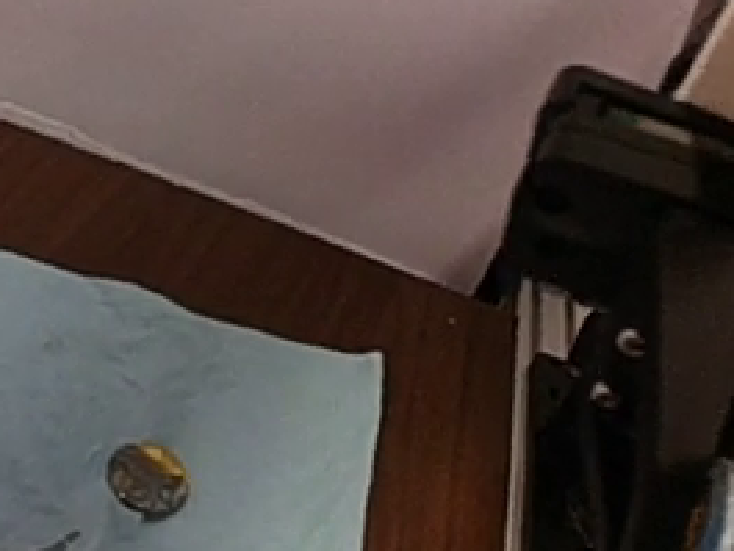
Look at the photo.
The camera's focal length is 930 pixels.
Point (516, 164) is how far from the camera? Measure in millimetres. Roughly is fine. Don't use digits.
Six hundred ninety-nine millimetres
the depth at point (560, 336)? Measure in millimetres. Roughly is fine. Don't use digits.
Six hundred ninety-six millimetres
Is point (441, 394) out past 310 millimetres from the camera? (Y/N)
Y
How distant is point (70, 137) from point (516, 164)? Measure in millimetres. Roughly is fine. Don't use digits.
Three hundred sixty-one millimetres
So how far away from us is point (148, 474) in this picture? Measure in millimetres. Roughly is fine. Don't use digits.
Four hundred fifty-three millimetres
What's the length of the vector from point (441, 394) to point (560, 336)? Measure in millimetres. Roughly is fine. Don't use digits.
One hundred forty-six millimetres
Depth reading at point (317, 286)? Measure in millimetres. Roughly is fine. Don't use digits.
Six hundred forty-three millimetres
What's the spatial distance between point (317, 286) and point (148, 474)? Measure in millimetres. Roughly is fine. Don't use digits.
Two hundred twenty-five millimetres
